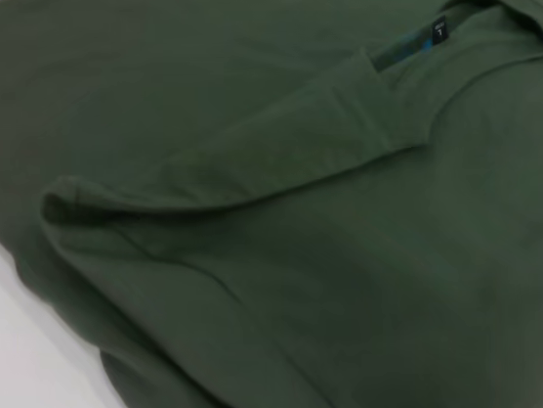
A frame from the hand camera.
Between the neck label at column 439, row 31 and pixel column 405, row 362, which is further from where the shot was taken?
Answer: the neck label at column 439, row 31
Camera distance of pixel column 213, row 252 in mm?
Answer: ~275 millimeters
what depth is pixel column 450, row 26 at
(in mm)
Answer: ~413 millimeters
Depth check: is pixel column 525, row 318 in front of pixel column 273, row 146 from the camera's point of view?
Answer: yes
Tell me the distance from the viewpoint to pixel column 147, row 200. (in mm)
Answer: ~293 millimeters
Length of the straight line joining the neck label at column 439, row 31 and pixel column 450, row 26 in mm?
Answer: ~21 millimeters
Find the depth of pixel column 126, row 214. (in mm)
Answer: ~288 millimeters
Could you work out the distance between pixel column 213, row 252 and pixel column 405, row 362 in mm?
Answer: ~97 millimeters
